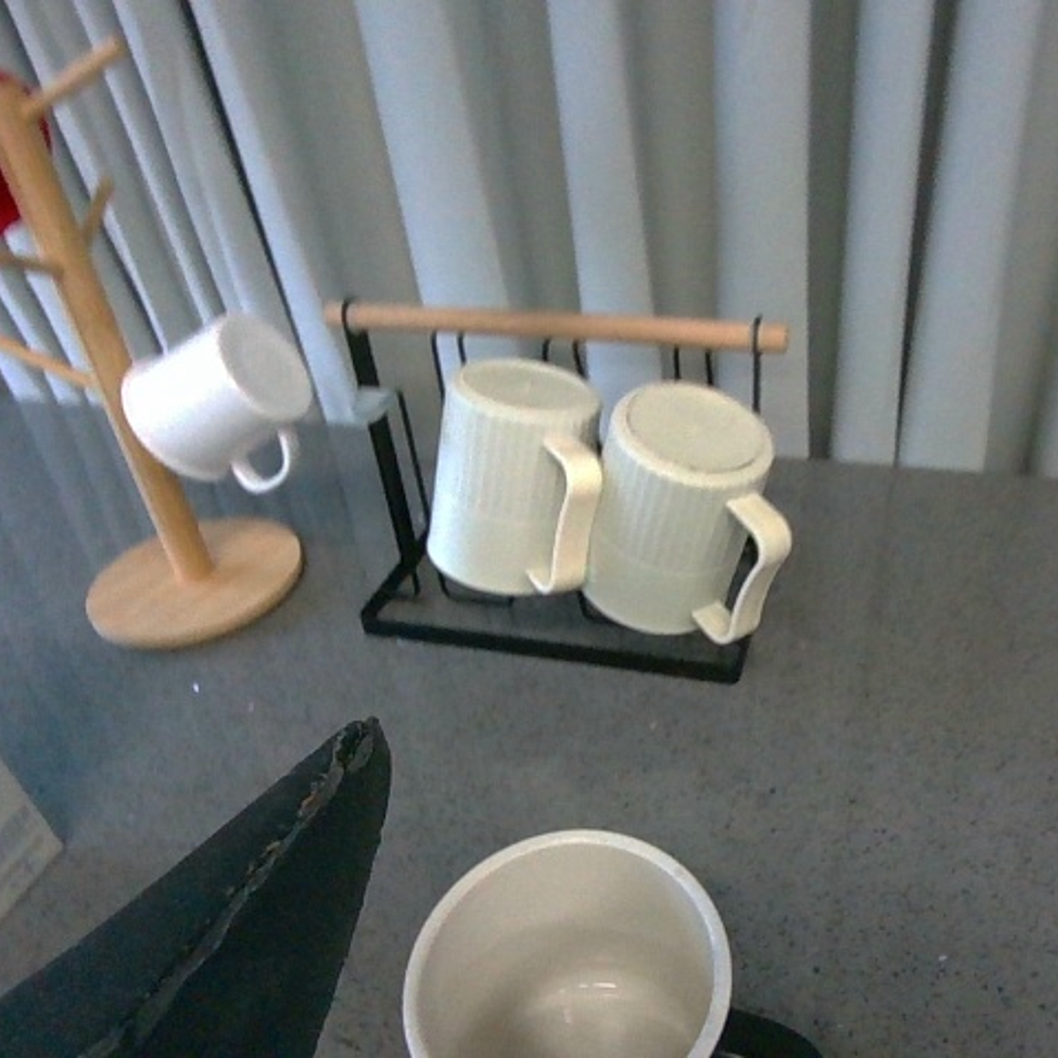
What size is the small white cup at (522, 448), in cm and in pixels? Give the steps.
Actual size ≈ 11.9 cm
Edges: (504, 594), (533, 362)
Size in pixels = √((533 − 504)² + (594 − 362)²) = 234 px
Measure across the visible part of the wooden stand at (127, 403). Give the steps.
Actual size ≈ 29.3 cm
Edges: (13, 82), (211, 638)
Size in pixels = √((211 − 13)² + (638 − 82)²) = 590 px
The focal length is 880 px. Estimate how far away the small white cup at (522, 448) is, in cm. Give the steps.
Distance from the camera = focal length × actual size ÷ size in pixels = 880 × 11.9 ÷ 234 = 44.8 cm
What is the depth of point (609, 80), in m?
0.530
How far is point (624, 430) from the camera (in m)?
0.385
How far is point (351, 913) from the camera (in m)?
0.090
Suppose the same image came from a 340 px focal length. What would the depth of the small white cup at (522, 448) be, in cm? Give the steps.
Distance from the camera = focal length × actual size ÷ size in pixels = 340 × 11.9 ÷ 234 = 17.3 cm
